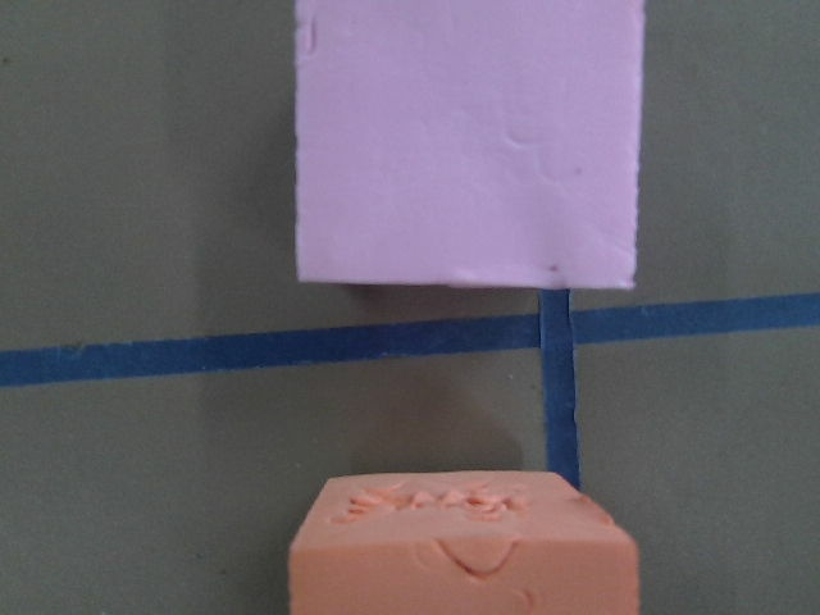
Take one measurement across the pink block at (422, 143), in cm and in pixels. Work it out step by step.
Real size ≈ 6.1 cm
Endpoints: (299, 143), (638, 143)
Size in pixels = 638 − 299 = 339 px
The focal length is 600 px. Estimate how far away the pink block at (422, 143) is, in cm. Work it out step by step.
Depth = focal length × real size ÷ size in pixels = 600 × 6.1 ÷ 339 = 10.8 cm
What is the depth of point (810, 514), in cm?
18.0
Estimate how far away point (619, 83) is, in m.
0.108
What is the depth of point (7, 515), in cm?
16.2
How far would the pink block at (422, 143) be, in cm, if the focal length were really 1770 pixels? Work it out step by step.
Depth = focal length × real size ÷ size in pixels = 1770 × 6.1 ÷ 339 = 31.8 cm
